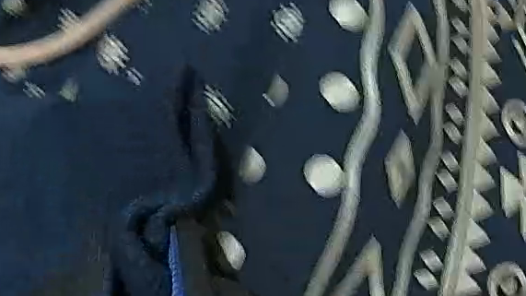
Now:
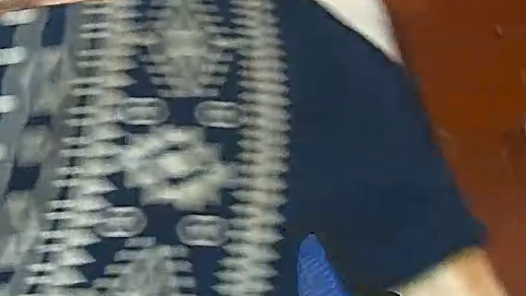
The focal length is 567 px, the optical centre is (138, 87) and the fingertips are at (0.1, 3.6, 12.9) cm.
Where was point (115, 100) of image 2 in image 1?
[488, 103]
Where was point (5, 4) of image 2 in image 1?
out of view
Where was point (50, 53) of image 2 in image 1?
[402, 18]
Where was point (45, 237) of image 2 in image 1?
out of view
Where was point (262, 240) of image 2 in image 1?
out of view
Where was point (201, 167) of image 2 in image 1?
out of view
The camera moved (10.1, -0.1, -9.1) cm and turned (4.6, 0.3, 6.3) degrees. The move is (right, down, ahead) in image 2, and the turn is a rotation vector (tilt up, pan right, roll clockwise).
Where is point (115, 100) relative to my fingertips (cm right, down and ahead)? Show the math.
Same point in image 1: (488, 103)
Lens distortion: too large to triangulate
Depth by eye ≈ 21.9 cm
Right of the camera = (x - centre x) · depth / focal length = (115 - 138) · 21.9 / 567 = -0.9 cm
Down from the camera = (y - centre y) · depth / focal length = (100 - 87) · 21.9 / 567 = 0.5 cm
Offset = (right, down, depth) - fingertips = (-0.9, 0.5, 21.9) - (0.1, 3.6, 12.9) = (-1.0, -3.1, 9.0) cm
Would the fingertips close on that exact spot? no
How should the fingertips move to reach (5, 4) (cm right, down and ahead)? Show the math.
Same point in image 1: out of view, so can't triangulate
Depth by eye ≈ 25.6 cm
Right of the camera ≈ -6.2 cm
Down from the camera ≈ -3.8 cm
Offset = (right, down, depth) - fingertips = (-6.2, -3.8, 25.6) - (0.1, 3.6, 12.9) = (-6.3, -7.4, 12.7) cm
Would the fingertips close on that exact spot? no
